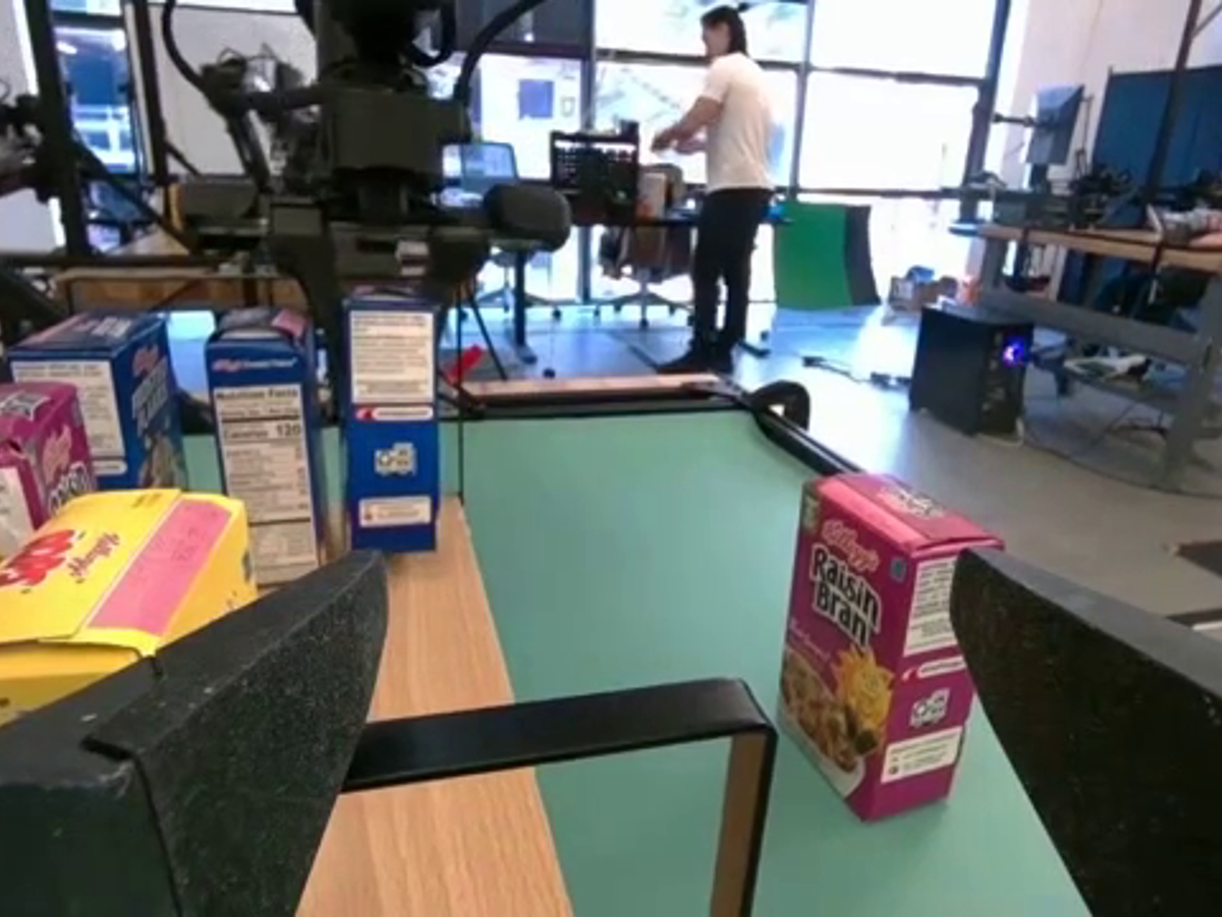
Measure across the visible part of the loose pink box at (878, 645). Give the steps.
Real size ≈ 13.3 cm
Opposite edges: (849, 807), (908, 487)
Size in pixels = √((908 - 849)² + (807 - 487)²) = 325 px
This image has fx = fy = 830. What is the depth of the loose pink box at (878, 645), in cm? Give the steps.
Distance from the camera = focal length · real size / size in pixels = 830 · 13.3 / 325 = 34.0 cm
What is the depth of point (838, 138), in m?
4.824
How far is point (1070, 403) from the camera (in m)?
3.674
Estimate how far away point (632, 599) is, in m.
0.495
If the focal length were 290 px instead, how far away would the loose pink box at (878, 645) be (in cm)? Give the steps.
Distance from the camera = focal length · real size / size in pixels = 290 · 13.3 / 325 = 11.9 cm
